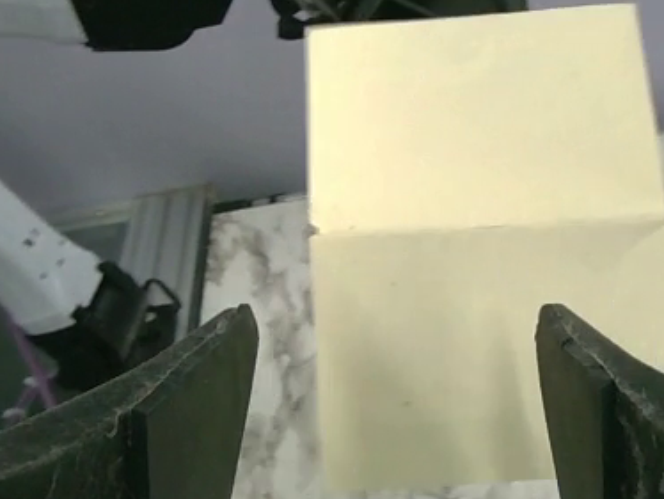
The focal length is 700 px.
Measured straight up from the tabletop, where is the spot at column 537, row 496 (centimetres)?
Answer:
0.0
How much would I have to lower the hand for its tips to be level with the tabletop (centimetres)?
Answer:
43.2
